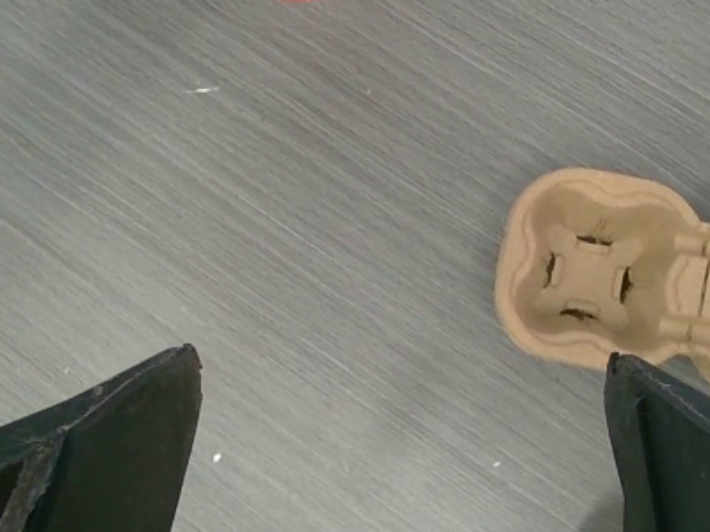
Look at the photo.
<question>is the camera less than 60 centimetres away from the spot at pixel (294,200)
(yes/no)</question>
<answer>yes</answer>
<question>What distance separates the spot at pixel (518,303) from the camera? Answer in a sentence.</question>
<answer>The depth is 37.3 centimetres.</answer>
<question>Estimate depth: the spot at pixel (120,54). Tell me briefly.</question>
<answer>49.0 centimetres or so.</answer>
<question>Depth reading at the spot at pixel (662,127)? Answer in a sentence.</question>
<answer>I'd say 43.3 centimetres.</answer>
